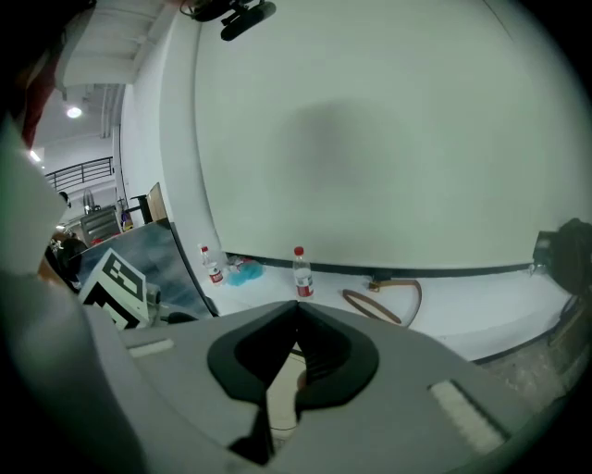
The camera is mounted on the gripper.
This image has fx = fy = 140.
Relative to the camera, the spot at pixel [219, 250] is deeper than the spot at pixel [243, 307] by 27.2cm.
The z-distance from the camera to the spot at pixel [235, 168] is 57.1cm.
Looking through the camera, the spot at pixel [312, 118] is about 38.1cm away.
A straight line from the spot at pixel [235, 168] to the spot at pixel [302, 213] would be 37.3cm long.
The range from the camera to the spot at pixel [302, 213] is 52.6cm.
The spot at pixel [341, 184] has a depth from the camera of 43.1cm.
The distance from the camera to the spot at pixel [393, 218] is 40.0cm.
